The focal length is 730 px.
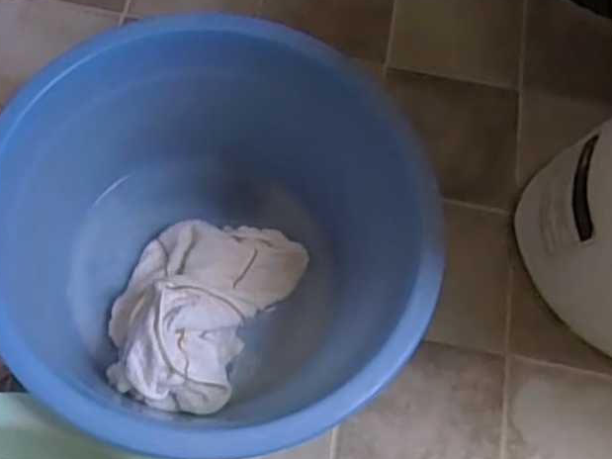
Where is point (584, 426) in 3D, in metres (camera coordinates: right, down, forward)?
(0.253, 0.182, 0.717)

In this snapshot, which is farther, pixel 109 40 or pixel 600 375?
pixel 600 375

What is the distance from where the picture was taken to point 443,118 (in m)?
0.818

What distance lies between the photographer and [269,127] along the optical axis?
71.0cm

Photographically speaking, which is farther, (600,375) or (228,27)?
(600,375)

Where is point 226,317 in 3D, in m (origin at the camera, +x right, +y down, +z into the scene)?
(-0.072, 0.079, 0.661)

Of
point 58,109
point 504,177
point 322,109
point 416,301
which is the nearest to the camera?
point 416,301

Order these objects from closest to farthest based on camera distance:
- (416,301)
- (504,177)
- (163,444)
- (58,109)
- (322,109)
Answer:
(163,444) < (416,301) < (58,109) < (322,109) < (504,177)

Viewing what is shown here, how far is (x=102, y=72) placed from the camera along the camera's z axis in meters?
0.630

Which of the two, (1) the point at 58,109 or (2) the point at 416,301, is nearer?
(2) the point at 416,301

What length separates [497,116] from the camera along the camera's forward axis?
0.848 meters

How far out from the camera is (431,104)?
82.9 centimetres

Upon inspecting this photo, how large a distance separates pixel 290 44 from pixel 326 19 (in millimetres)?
241

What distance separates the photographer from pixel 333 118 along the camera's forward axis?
694mm

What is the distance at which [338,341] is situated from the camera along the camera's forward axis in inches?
25.42

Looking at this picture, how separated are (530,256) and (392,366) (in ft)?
0.881

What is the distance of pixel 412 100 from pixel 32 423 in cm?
52.4

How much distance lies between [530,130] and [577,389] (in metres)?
0.284

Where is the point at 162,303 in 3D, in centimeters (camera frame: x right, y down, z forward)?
(-12.4, 6.4, 62.4)

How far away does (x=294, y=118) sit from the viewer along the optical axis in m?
0.704

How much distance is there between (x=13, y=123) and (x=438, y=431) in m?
0.472

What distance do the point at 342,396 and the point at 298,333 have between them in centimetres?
17.1

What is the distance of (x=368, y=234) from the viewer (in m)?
0.662
